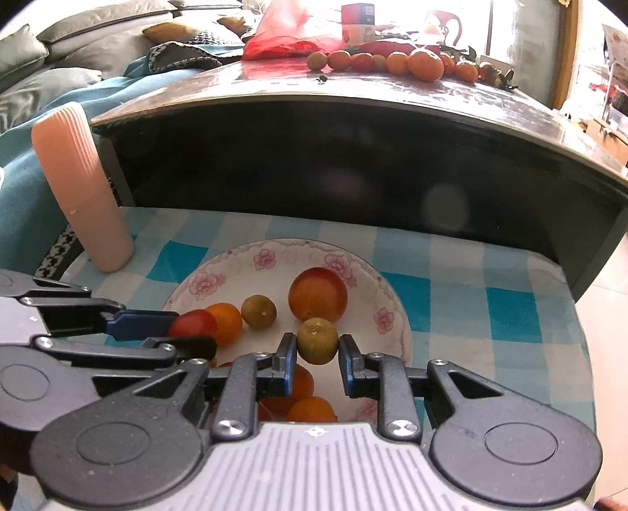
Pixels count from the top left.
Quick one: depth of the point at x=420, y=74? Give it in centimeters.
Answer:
Approximately 27.3 cm.
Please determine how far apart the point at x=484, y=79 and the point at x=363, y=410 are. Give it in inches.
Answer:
They're about 23.2 in apart.
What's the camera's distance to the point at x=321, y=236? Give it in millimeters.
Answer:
Approximately 287 mm.
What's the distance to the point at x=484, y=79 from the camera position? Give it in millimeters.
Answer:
Looks like 398 mm.
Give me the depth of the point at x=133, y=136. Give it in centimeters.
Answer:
It's 25.6 cm away.
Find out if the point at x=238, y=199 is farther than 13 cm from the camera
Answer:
yes
